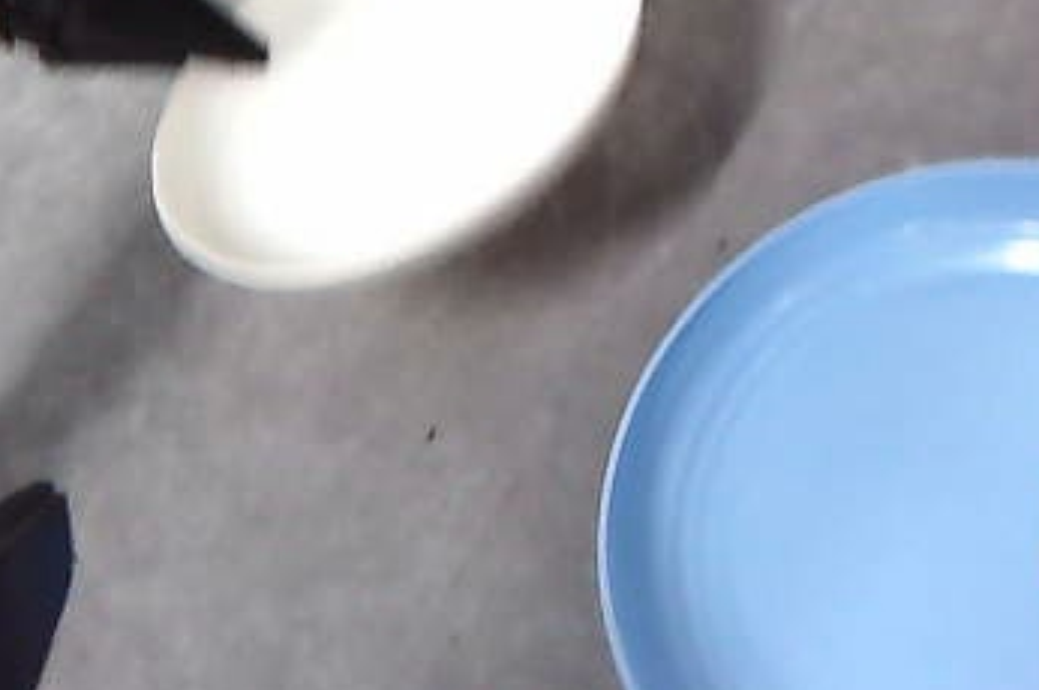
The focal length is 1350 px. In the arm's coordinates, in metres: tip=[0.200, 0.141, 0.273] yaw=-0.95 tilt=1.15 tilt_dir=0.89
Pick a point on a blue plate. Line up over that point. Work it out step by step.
Blue plate: pixel (995, 520)
Where the gripper would land: below the image
Error right in the image ≈ -0.011 m
Error up in the image ≈ 0.109 m
Image right, in the arm's axes = (cos(yaw), sin(yaw)) = (cos(-0.95), sin(-0.95)) = (0.582, -0.813)
Image up, in the arm's axes = (-sin(yaw), cos(yaw)) = (0.813, 0.582)
Move = error right × image right + error up × image up = -0.011 × (0.582, -0.813) + 0.109 × (0.813, 0.582) = (0.082, 0.072) m
New position = tip + move = (0.200, 0.141) + (0.082, 0.072) = (0.282, 0.213) m
Length of the move = √(0.082² + 0.072²) = 0.109 m
Already lined up (within 0.02 m)? 0.109 ≥ 0.02, so no
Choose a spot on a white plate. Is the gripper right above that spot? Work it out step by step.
White plate: pixel (409, 70)
Where the gripper would land: below the image
Error right in the image ≈ -0.186 m
Error up in the image ≈ 0.325 m
Image right, in the arm's axes = (cos(yaw), sin(yaw)) = (cos(-0.95), sin(-0.95)) = (0.582, -0.813)
Image up, in the arm's axes = (-sin(yaw), cos(yaw)) = (0.813, 0.582)
Move = error right × image right + error up × image up = -0.186 × (0.582, -0.813) + 0.325 × (0.813, 0.582) = (0.156, 0.340) m
New position = tip + move = (0.200, 0.141) + (0.156, 0.340) = (0.356, 0.481) m
Length of the move = √(0.156² + 0.340²) = 0.374 m
Lined up (within 0.02 m)? 0.374 ≥ 0.02, so no
